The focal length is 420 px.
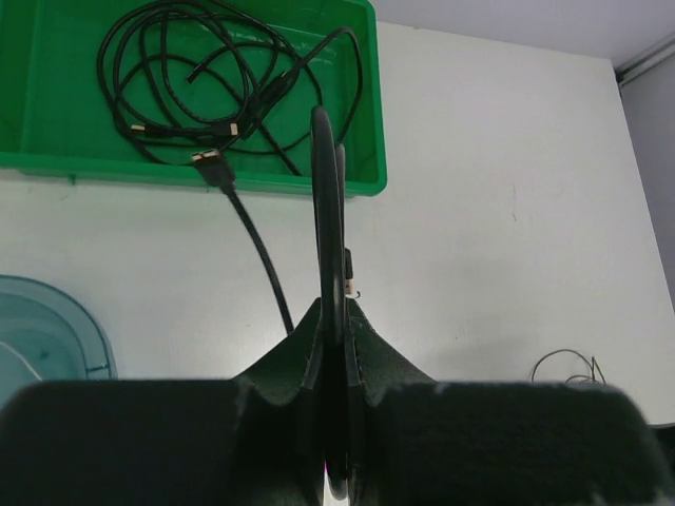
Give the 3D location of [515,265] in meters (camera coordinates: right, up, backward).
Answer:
(0.241, -0.008, -0.568)

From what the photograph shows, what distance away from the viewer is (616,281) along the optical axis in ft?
2.060

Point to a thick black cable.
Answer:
[325,190]

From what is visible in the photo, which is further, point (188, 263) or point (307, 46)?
point (307, 46)

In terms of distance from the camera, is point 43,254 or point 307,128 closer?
point 43,254

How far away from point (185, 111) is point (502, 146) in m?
0.437

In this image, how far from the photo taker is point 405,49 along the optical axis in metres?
0.582

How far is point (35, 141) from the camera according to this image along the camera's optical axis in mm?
398

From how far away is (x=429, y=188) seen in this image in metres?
0.546

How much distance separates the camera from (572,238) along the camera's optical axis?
615 millimetres

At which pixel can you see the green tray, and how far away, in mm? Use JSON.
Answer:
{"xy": [105, 169], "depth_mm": 361}

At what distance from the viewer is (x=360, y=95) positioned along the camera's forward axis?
494mm

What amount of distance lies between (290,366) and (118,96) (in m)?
0.439

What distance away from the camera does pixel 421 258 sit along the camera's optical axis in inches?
20.43

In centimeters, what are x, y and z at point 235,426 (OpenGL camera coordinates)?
(-0.9, -1.4, -3.6)

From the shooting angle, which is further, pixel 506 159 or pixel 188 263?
pixel 506 159

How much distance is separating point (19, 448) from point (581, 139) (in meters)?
0.790

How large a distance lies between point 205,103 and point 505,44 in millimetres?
488

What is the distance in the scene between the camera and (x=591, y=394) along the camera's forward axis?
0.109 ft
